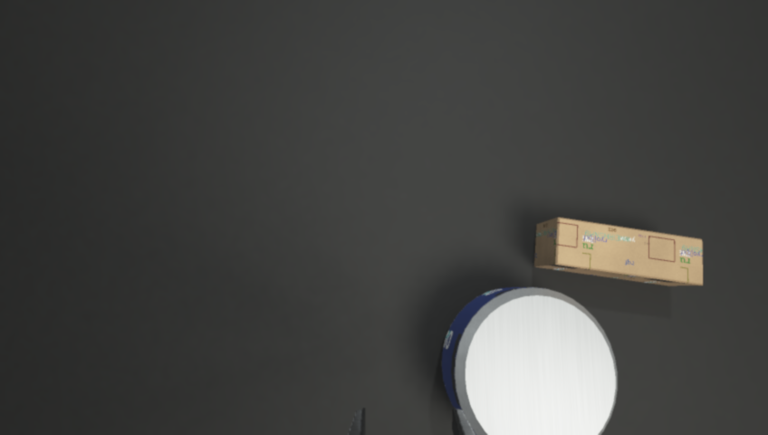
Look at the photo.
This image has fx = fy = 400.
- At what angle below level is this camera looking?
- approximately 78 degrees
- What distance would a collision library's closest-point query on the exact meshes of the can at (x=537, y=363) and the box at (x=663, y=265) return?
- approximately 1.5 centimeters
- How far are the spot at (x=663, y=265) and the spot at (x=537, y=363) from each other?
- approximately 9.5 centimeters
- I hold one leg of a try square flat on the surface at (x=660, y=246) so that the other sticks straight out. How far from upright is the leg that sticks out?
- approximately 0 degrees
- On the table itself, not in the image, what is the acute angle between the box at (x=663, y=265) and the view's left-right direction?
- approximately 7 degrees
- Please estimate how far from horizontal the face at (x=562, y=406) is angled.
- approximately 0 degrees
